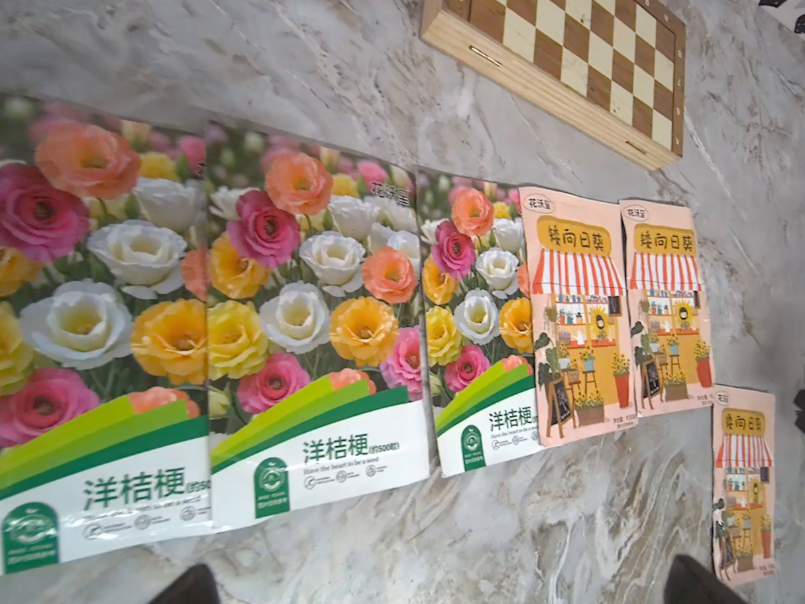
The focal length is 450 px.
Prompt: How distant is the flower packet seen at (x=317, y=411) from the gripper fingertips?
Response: 5.8 inches

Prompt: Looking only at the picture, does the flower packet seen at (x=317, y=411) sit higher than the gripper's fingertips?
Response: yes

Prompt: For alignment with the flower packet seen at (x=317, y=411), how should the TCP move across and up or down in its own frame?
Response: 2.6 inches left / 1.9 inches down

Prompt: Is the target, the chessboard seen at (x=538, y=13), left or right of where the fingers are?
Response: right

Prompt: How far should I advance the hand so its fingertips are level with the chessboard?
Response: 11.8 inches

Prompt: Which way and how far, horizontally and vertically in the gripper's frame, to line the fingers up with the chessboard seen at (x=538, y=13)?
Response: 2.5 inches right / 5.2 inches up

